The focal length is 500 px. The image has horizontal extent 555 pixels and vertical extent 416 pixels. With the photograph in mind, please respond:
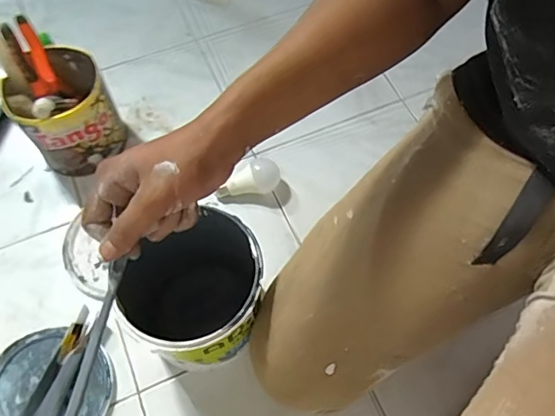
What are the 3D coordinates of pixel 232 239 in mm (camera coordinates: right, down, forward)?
(-72, 51, 802)

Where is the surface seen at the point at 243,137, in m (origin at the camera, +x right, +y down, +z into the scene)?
(-0.028, -0.060, 0.428)

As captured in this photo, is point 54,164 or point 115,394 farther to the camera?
point 54,164

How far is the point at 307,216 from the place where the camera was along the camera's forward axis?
0.848 meters

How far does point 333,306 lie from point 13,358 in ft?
1.649

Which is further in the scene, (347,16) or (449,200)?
(449,200)

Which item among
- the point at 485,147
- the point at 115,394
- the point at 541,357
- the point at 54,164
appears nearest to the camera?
the point at 541,357

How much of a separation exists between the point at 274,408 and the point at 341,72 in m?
0.499

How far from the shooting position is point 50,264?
0.820 metres

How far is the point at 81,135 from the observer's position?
809 mm

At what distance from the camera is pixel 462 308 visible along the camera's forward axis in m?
0.517

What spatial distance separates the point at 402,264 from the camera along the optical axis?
514 millimetres

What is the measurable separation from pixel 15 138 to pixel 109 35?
28.7 centimetres

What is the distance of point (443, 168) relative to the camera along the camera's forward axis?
20.02 inches

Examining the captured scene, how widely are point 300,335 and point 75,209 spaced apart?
0.501 metres

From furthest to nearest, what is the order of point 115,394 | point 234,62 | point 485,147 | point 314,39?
1. point 234,62
2. point 115,394
3. point 485,147
4. point 314,39

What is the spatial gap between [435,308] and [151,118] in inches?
25.91

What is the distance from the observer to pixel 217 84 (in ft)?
3.408

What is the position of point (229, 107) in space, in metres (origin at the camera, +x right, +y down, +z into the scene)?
(-0.040, -0.082, 0.412)

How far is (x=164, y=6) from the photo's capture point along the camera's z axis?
1.089 meters

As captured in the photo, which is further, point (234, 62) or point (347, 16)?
point (234, 62)

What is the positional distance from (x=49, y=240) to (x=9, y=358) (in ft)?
0.635

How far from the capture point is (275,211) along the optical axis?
2.771 feet
